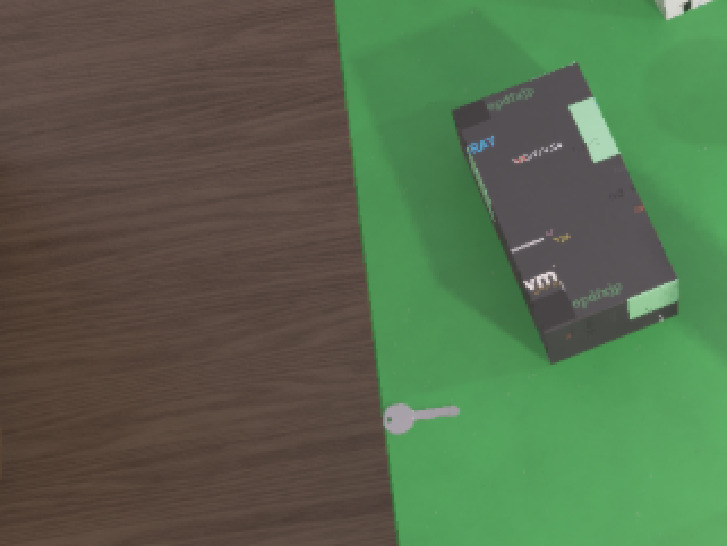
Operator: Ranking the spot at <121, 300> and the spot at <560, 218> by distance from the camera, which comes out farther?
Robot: spot at <121, 300>
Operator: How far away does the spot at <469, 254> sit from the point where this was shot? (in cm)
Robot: 126
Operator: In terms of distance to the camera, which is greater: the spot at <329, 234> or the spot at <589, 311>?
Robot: spot at <329, 234>
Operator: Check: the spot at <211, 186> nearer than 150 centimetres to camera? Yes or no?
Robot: No
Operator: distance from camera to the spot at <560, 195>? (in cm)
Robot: 119
